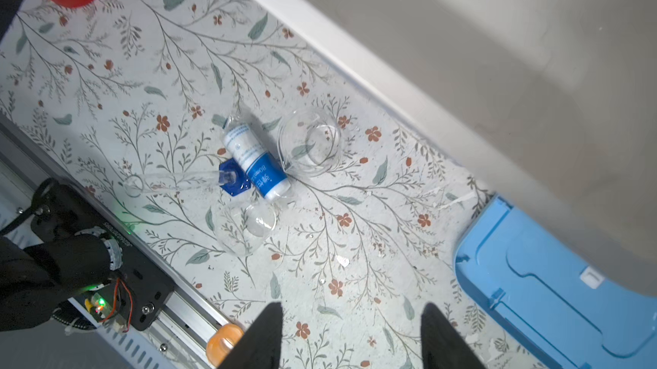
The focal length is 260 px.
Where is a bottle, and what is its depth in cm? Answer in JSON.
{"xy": [252, 156], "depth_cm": 26.9}
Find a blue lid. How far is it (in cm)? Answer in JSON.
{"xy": [635, 348], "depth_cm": 25.6}
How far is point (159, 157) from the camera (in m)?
0.314
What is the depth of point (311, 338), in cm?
29.9
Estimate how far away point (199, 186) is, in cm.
30.9
